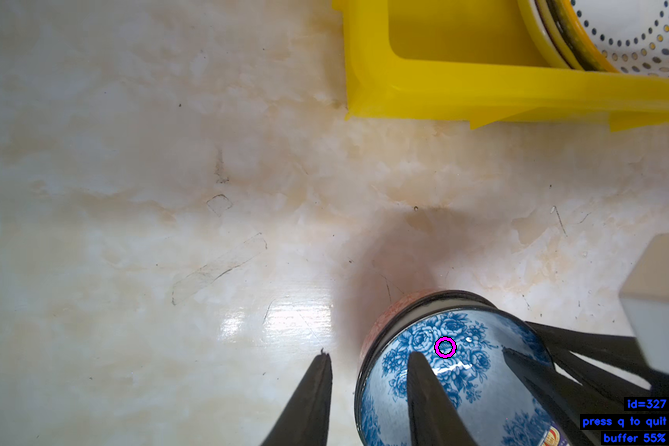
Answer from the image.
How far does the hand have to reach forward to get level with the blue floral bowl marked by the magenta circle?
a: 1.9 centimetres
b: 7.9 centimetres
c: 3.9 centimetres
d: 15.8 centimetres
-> b: 7.9 centimetres
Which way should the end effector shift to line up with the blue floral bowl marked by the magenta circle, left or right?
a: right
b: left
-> a: right
